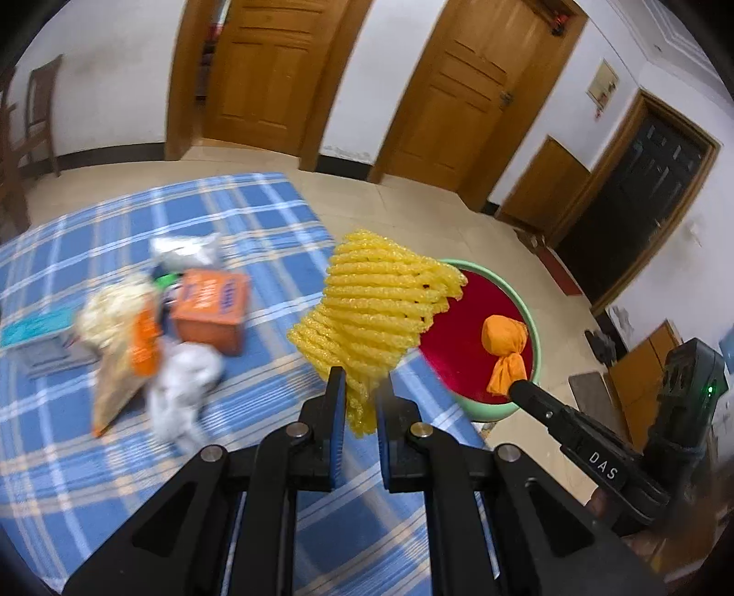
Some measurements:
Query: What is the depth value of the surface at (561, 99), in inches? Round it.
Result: 49 in.
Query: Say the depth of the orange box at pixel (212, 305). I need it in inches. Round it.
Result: 6 in.
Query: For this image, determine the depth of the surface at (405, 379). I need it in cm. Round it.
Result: 23 cm.
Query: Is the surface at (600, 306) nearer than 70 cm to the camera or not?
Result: No.
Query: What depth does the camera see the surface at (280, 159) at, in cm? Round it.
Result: 159 cm.
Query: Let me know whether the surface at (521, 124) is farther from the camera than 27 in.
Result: Yes.
